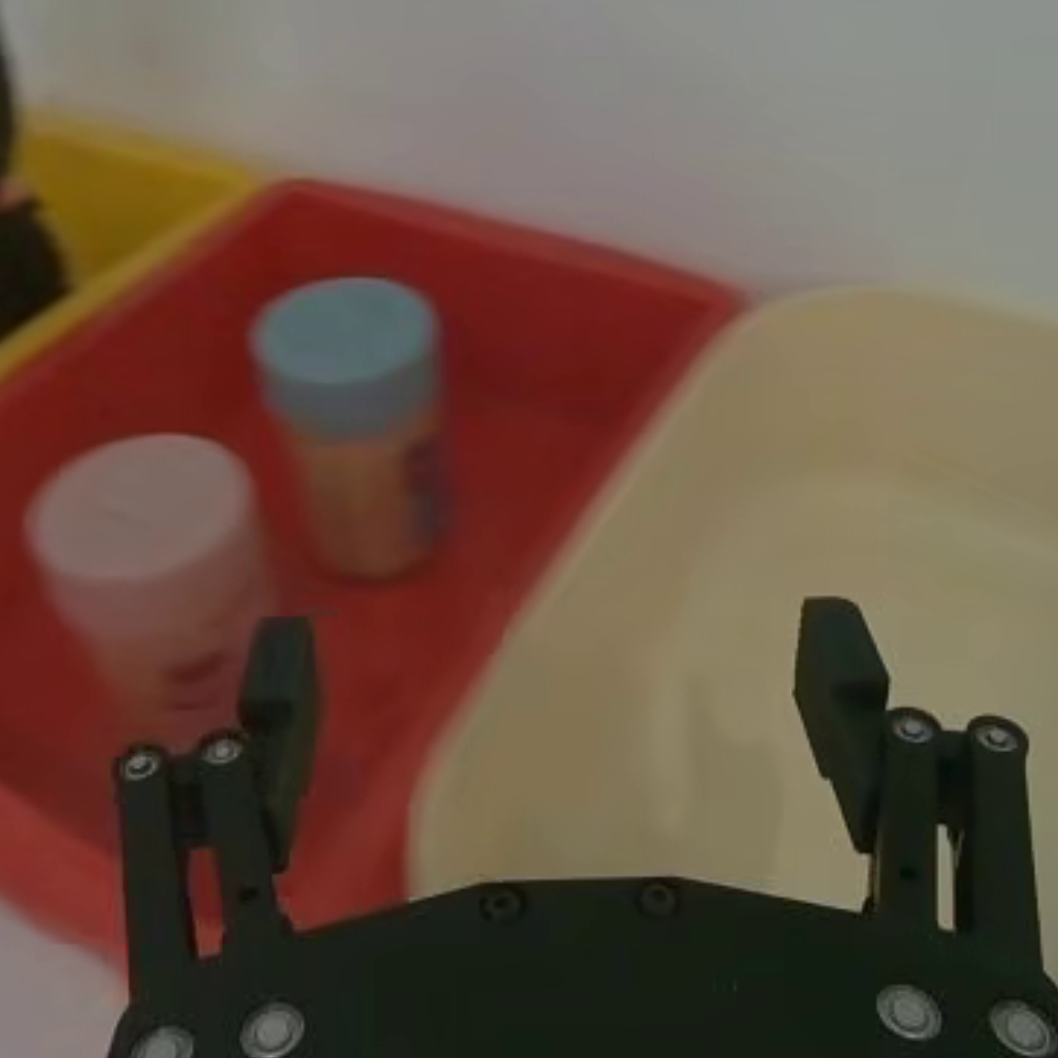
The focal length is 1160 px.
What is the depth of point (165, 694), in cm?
27.4
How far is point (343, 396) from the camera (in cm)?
30.7
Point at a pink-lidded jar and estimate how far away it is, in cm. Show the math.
Pixel: (141, 527)
Opposite edges: (70, 629), (262, 543)
Apparent span = sqrt((262 - 70)^2 + (629 - 543)^2) = 210 px
True span: about 4.7 cm
Distance = focal length * true span / apparent span = 1160 * 4.7 / 210 = 26.0 cm
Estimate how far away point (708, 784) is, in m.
0.302
